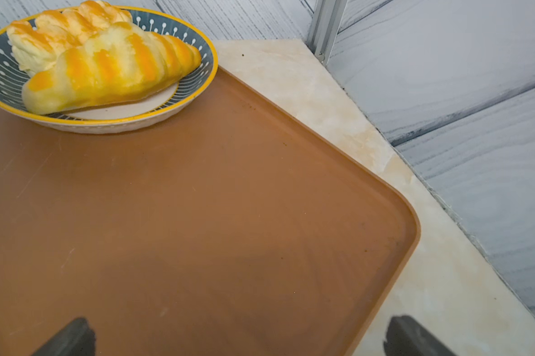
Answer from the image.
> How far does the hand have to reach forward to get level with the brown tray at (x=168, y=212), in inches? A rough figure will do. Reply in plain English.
Along the gripper's pointing direction, the brown tray at (x=168, y=212) lies ahead of the fingertips by 4 in.
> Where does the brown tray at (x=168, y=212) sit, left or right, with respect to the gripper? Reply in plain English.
For alignment with the brown tray at (x=168, y=212), the direction of travel is left.
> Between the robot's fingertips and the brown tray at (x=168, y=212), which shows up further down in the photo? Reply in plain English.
In the photo, the robot's fingertips appear further down.
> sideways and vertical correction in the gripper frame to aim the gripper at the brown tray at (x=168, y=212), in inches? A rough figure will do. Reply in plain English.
Aligning the claw with the brown tray at (x=168, y=212) in gripper coordinates takes 2 in left and 2 in down.
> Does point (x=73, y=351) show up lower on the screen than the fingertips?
Yes.
